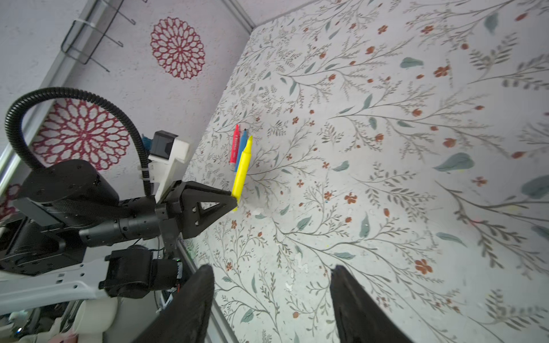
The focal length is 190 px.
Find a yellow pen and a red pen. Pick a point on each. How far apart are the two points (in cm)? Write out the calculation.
Yellow pen: pixel (246, 154), depth ≈ 30.1 cm
Red pen: pixel (237, 132), depth ≈ 52.4 cm
Gap across the image ≈ 8.8 cm
Depth gap = 52.4 - 30.1 = 22.3 cm
Total distance = sqrt(gap across the image^2 + depth gap^2) = sqrt(8.8^2 + 22.3^2) = 24.0 cm
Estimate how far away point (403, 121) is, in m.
0.27
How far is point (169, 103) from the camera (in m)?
0.66
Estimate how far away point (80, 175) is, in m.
0.21
